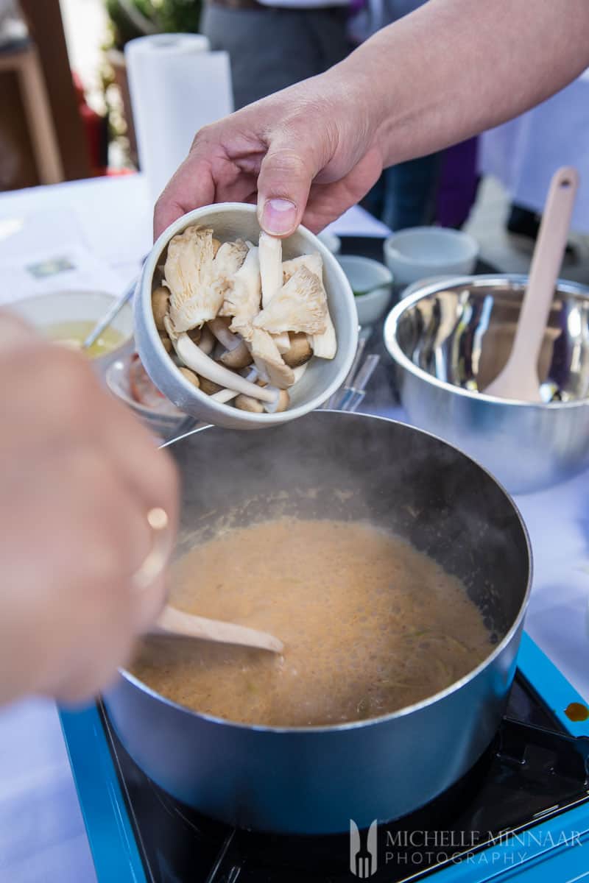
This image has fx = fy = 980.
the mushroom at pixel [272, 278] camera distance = 58.3 cm
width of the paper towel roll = 11.3 cm
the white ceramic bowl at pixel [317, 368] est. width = 13.0 cm
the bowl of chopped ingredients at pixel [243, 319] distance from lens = 57.3 cm
